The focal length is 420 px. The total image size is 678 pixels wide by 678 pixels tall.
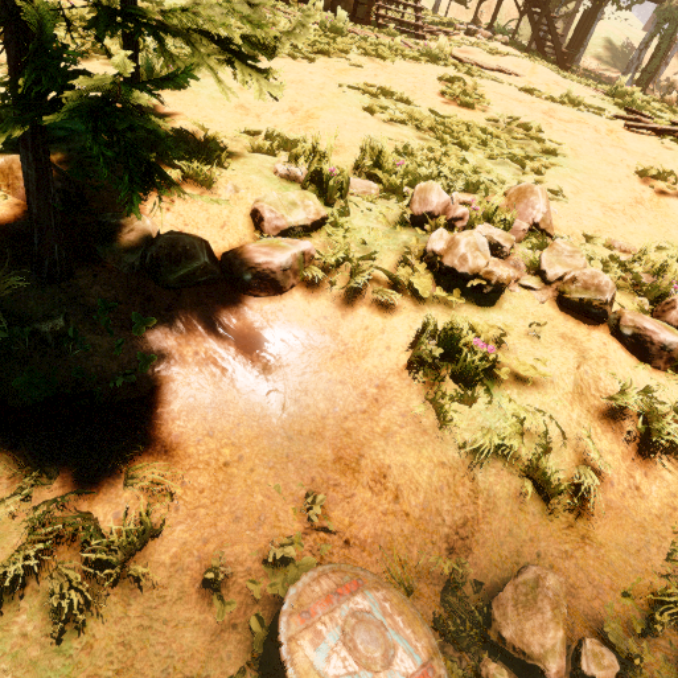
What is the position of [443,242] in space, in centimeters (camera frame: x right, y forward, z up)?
(79, 321, 73)

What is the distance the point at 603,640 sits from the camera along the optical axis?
2.28m

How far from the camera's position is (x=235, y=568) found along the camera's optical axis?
6.73 ft

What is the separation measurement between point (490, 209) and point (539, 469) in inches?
82.3

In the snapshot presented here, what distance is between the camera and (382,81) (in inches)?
259

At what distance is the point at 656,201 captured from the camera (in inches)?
200

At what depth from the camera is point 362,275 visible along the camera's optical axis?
10.0 feet

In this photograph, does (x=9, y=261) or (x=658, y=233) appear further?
(x=658, y=233)

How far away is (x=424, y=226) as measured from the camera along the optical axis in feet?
11.5

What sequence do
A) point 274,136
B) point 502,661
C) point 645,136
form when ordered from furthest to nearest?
1. point 645,136
2. point 274,136
3. point 502,661

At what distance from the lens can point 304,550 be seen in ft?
7.09

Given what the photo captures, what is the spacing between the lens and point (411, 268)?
327 centimetres

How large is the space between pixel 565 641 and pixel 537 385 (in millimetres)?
1358

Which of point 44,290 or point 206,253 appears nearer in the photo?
point 44,290

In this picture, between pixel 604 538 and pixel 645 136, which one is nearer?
pixel 604 538

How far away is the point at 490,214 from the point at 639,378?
1.63 metres

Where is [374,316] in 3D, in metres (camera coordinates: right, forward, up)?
(0.26, 3.04, 0.16)

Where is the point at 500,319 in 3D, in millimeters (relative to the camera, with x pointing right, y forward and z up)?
(1178, 3100, 147)

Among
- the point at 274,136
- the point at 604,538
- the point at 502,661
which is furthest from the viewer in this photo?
the point at 274,136

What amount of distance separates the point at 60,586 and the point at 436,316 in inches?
101

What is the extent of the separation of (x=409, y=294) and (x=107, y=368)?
2024 mm

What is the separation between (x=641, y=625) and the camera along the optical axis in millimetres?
2282

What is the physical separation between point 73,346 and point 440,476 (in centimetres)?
208
